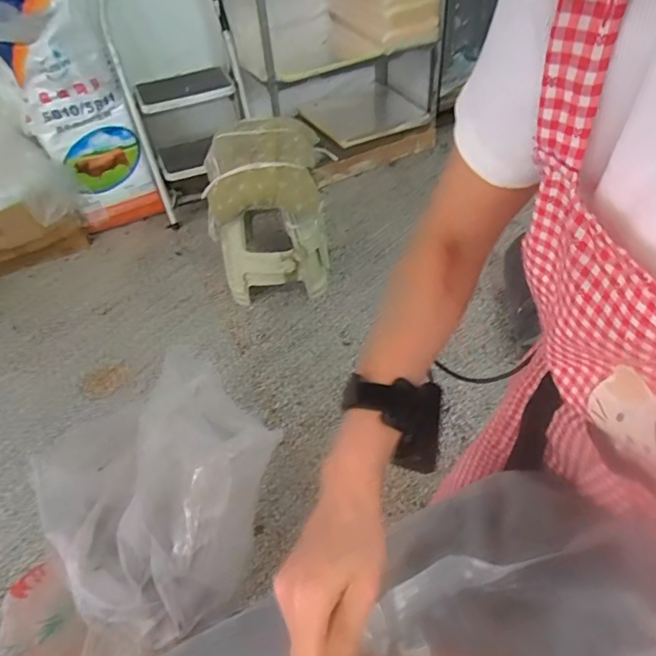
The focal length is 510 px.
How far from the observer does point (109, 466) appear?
1239 millimetres

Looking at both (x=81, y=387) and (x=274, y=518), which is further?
(x=81, y=387)

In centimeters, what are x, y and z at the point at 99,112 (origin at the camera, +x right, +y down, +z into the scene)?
(-90.5, -85.1, 202.9)

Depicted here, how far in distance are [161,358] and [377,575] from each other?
1488 mm

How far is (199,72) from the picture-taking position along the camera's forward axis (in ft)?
7.364

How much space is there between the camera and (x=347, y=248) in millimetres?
2006

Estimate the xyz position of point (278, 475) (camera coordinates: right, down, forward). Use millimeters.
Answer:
(-135, 399, 1367)

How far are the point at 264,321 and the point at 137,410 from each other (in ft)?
1.700

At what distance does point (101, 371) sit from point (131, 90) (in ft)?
3.843

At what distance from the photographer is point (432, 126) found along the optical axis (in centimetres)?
235.8

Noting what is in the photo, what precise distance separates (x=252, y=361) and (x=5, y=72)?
146.3 cm

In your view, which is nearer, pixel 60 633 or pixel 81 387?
pixel 60 633

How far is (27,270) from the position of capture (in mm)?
2084

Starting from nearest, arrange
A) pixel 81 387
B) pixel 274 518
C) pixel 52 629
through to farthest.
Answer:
pixel 52 629
pixel 274 518
pixel 81 387

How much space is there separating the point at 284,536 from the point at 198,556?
350 millimetres

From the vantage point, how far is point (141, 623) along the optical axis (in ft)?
3.022

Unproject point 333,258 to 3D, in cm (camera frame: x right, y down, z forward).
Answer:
(1.9, -26.5, 196.5)

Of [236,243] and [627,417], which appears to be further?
[236,243]

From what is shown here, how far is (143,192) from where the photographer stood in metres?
2.211

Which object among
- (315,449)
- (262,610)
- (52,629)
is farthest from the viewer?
(315,449)

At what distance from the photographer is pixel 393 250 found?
1.954 metres

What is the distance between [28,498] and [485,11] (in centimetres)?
271.0

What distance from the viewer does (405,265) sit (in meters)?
0.389
